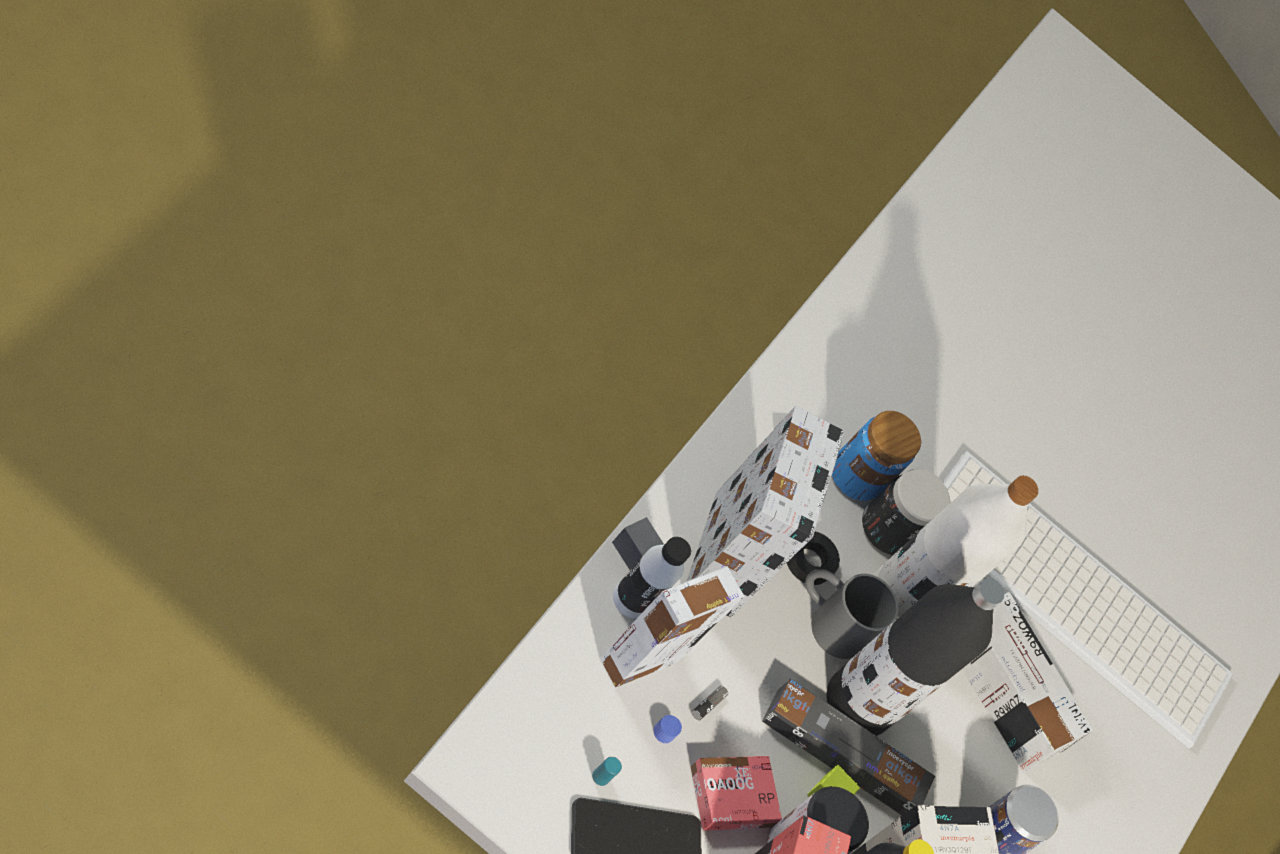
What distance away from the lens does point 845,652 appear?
116.73 inches

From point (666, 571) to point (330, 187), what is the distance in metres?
1.53

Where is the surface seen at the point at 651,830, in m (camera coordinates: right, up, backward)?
(0.012, -0.437, -2.767)

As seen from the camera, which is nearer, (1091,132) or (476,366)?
(1091,132)

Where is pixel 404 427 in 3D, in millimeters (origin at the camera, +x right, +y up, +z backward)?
(-367, -1, -3976)

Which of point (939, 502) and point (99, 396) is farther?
point (99, 396)

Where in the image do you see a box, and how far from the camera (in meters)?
(848, 747), 2.882 meters

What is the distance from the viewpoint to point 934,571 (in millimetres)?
2903

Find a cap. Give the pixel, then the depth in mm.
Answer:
(667,729), 2818 mm

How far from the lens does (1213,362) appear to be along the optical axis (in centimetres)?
344.4

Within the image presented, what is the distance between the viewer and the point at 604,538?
4022 mm

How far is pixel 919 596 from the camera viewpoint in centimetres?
294.5

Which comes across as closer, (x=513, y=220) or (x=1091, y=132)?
(x=1091, y=132)

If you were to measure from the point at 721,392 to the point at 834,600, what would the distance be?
1.34m

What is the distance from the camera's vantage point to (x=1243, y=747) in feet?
14.18

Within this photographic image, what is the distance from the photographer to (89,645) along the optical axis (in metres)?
3.60

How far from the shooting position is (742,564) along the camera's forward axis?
2.85 m

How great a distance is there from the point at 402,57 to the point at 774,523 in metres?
1.80

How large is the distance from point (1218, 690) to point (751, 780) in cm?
68.5
